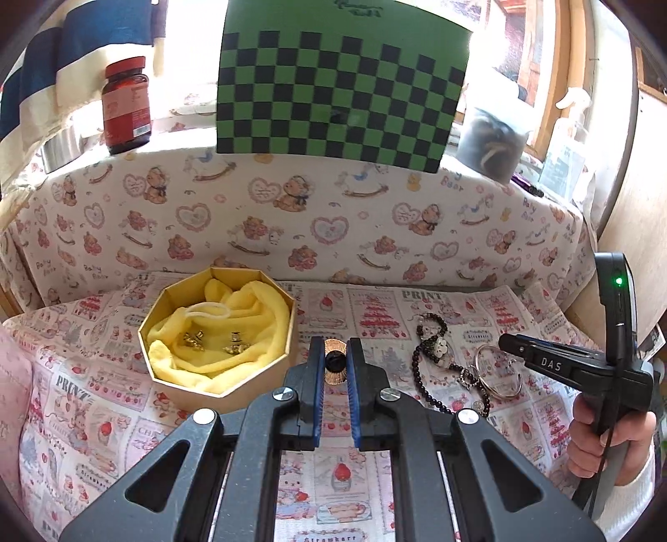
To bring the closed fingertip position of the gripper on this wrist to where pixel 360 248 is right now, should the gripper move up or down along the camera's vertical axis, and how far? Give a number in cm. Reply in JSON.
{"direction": "up", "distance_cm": 6.7}

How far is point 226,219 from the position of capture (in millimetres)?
223

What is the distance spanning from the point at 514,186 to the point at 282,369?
0.321 metres

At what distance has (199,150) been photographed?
0.175 metres

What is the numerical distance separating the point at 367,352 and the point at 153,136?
334 millimetres

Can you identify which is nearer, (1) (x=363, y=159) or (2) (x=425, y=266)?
(1) (x=363, y=159)

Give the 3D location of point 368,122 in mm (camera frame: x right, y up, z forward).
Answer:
(26, 110, 156)

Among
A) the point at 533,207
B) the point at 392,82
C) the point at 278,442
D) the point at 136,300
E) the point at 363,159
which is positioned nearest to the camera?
the point at 278,442

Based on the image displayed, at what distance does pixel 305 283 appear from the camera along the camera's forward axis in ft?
0.919

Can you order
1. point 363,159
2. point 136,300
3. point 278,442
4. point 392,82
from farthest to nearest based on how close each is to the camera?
point 136,300 → point 363,159 → point 392,82 → point 278,442

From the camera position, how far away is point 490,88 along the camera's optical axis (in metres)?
0.181

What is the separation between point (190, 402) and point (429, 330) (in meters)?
0.224

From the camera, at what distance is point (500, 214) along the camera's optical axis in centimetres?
24.6

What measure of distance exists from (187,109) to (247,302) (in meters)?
0.247

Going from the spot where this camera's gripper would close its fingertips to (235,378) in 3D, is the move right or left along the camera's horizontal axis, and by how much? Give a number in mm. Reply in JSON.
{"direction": "left", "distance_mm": 61}

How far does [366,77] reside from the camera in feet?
0.430

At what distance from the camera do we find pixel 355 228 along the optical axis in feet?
0.810

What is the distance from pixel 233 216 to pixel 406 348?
0.669 ft

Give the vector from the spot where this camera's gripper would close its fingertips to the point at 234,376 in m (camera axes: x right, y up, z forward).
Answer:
(-0.062, -0.028, 0.017)

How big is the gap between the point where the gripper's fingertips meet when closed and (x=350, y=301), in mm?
140

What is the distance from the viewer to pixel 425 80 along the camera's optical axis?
13.1 cm

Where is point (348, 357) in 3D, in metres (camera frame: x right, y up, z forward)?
(0.007, -0.033, 0.104)

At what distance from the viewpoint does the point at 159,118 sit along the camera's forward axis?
219 millimetres

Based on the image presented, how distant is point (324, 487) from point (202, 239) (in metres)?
0.240

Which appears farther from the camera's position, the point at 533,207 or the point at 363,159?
the point at 533,207

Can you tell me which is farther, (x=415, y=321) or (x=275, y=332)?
(x=415, y=321)

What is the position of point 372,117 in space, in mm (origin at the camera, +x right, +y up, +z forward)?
(29, 113, 153)
